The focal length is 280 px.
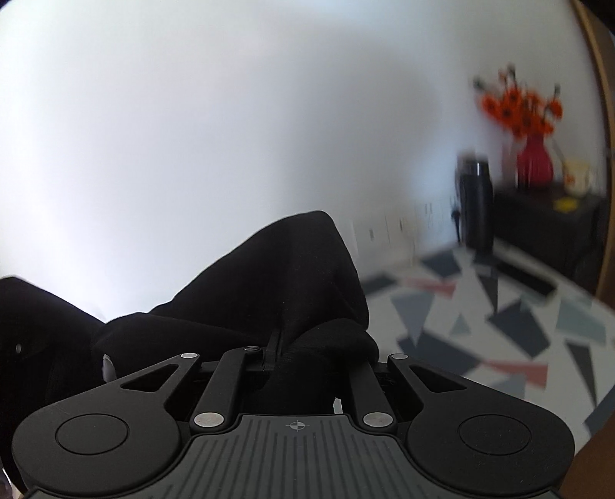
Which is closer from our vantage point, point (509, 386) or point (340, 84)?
point (509, 386)

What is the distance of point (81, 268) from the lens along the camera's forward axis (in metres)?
0.577

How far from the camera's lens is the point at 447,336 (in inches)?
17.74

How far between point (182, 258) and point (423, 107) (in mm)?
656

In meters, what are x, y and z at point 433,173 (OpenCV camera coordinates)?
(0.340, -0.221, 0.613)

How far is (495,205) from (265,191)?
0.575 meters

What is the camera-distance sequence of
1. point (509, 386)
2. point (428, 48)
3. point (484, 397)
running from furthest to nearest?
1. point (428, 48)
2. point (509, 386)
3. point (484, 397)

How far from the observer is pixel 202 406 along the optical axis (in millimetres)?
62

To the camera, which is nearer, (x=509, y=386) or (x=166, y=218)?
(x=509, y=386)

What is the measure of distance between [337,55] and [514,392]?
0.700 metres

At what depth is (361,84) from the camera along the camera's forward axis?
20.41 inches

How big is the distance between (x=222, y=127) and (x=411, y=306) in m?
0.531

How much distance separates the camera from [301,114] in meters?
0.532

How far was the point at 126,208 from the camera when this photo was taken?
54.8cm

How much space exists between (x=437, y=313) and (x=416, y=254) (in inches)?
8.48

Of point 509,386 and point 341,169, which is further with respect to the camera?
point 341,169

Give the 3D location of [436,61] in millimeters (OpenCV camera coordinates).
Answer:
(346, -492, 501)

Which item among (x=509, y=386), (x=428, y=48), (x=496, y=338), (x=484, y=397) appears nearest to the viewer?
(x=484, y=397)

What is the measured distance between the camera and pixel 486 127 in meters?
0.576

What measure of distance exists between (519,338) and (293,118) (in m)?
0.600

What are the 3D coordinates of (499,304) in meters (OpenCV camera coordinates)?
(0.409, 0.078, 0.460)

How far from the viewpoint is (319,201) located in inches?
23.91

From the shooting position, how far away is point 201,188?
56.3 centimetres
